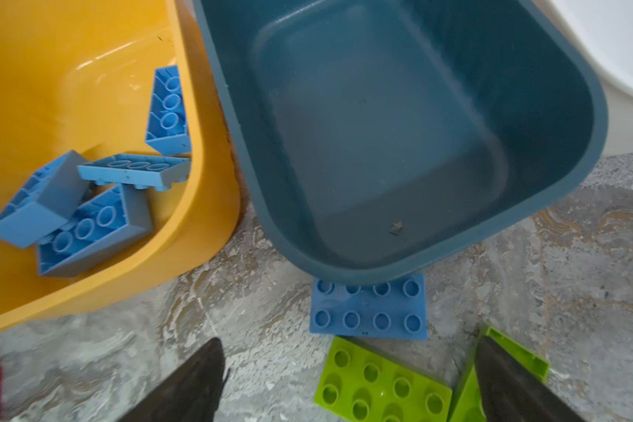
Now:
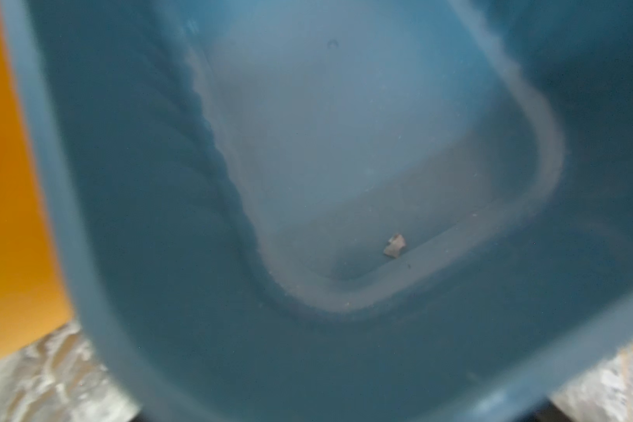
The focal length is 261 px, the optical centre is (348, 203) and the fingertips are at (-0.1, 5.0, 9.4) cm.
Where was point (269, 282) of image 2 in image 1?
[320, 243]
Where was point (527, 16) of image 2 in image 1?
[486, 87]
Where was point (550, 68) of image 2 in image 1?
[500, 120]
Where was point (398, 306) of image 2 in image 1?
[396, 260]
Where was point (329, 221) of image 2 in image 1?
[356, 211]
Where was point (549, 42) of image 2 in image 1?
[498, 104]
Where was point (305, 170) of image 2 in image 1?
[342, 180]
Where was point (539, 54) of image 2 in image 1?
[494, 110]
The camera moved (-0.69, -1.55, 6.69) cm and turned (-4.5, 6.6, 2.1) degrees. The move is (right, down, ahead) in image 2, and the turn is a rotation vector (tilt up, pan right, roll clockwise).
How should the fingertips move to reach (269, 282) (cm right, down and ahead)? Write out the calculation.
In image 1: (320, 243)
Lens distortion: small
Corrected for the turn = (320, 243) rotated by (4.5, -6.6, -2.1) degrees = (291, 224)
Parallax in y = 224 - 282 = -58 px
Pixels from centre = 224 - 203 = 21 px
Depth = (focal length × move down - pixels from centre × move ahead) / parallax = (261 × (-1.55) - 21 × 6.69) / (-58) = (-404.55 - 140.49) / (-58) = -545.04 / (-58) = 9.4 cm
Right of the camera ≈ -2.8 cm
Down from the camera ≈ 2.7 cm
From the fingertips = (right, down, depth) - fingertips = (-2.8, 2.7, 9.4) - (-0.1, 5.0, 9.4) = (-2.7, -2.3, 0.0) cm
Between the fingers? no
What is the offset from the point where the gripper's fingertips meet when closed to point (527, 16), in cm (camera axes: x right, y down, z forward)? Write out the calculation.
In image 1: (486, 87)
Lens distortion: small
Corrected for the turn = (486, 87) rotated by (4.5, -6.6, -2.1) degrees = (449, 64)
Parallax in x = 449 - 527 = -78 px
Pixels from centre = 449 - 348 = 101 px
Depth = (focal length × move right - pixels from centre × move ahead) / parallax = (261 × (-0.69) - 101 × 6.69) / (-78) = (-180.09 - 675.69) / (-78) = -855.78 / (-78) = 11.0 cm
Right of the camera ≈ 7.6 cm
Down from the camera ≈ -7.4 cm
From the fingertips = (right, down, depth) - fingertips = (7.6, -7.4, 11.0) - (-0.1, 5.0, 9.4) = (7.7, -12.4, 1.6) cm
Between the fingers? no
